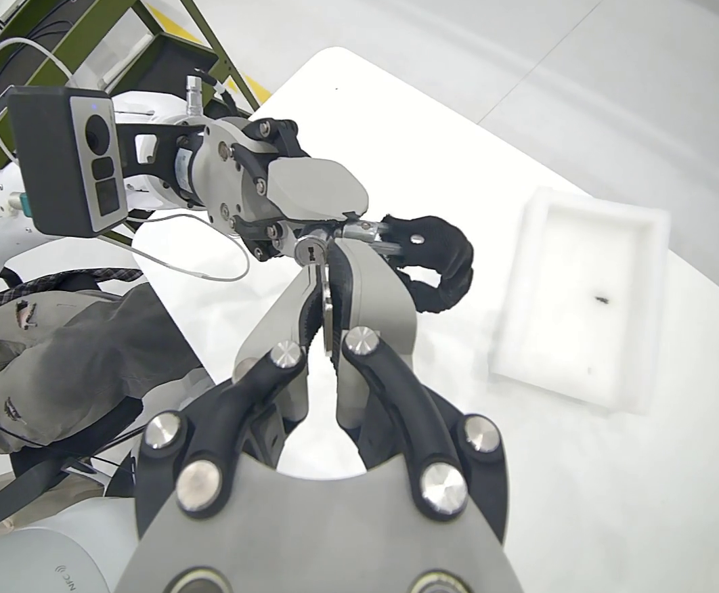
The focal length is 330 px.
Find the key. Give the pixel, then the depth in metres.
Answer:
(325, 306), 0.107 metres

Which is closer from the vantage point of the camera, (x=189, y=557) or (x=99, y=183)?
(x=189, y=557)

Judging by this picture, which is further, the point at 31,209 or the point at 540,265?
the point at 540,265

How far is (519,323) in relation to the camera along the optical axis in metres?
0.443

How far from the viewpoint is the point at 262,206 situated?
0.197 meters

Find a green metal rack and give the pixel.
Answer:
(82, 53)

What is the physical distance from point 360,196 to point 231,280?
1.388 feet

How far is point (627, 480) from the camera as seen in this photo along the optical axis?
0.407m

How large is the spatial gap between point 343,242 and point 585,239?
17.82 inches

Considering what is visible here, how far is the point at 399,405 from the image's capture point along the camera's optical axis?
7.4cm

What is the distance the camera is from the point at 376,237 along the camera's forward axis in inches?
7.00

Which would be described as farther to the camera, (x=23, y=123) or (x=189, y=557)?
(x=23, y=123)

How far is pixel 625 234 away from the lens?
0.430m

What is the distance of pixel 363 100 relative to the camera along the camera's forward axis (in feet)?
1.828

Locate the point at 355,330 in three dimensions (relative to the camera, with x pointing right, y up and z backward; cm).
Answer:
(-0.2, -0.9, -8.7)

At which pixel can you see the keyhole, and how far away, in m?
(307, 250), 0.169 m

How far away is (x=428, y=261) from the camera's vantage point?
0.606ft

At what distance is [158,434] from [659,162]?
1491 millimetres

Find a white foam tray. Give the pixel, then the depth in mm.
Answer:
(583,300), 439 mm

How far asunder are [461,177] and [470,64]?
1052 millimetres

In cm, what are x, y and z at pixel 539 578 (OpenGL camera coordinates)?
(21.2, -33.4, -40.4)
